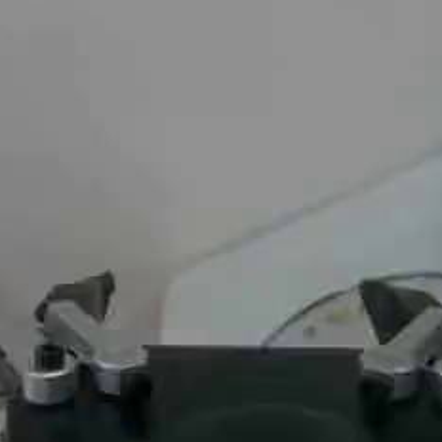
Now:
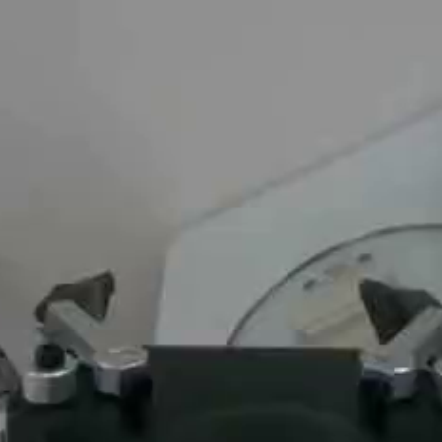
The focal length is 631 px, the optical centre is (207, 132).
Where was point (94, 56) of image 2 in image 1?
[97, 96]
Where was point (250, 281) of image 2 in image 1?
[250, 325]
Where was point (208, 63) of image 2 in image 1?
[210, 105]
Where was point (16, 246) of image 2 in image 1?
[14, 284]
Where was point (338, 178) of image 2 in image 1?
[339, 221]
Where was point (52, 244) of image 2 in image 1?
[51, 282]
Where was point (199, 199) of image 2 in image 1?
[199, 239]
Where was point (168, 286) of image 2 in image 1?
[167, 328]
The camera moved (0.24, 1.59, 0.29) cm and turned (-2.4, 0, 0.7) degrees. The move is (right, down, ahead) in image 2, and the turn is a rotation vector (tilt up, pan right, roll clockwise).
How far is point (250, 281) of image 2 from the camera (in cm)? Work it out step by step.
Same point in image 1: (250, 325)
Lens distortion: small
With the camera's turn undone = (250, 325) rotated by (2.4, 0, -0.7) degrees = (252, 296)
Shift in y = 296 - 281 = 15 px
Pixels from centre = 296 - 132 = 164 px
Depth = (focal length * move down - pixels from centre * move ahead) / shift = (631 * 1.59 - 164 * 0.29) / 15 = (1003.29 - 47.56) / 15 = 955.73 / 15 = 63.7 cm
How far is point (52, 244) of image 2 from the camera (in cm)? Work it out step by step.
Same point in image 1: (51, 282)
Lens distortion: small
With the camera's turn undone = (51, 282) rotated by (2.4, 0, -0.7) degrees = (54, 256)
Shift in y = 256 - 244 = 12 px
Pixels from centre = 256 - 132 = 124 px
Depth = (focal length * move down - pixels from centre * move ahead) / shift = (631 * 1.59 - 124 * 0.29) / 12 = (1003.29 - 35.96) / 12 = 967.33 / 12 = 80.6 cm
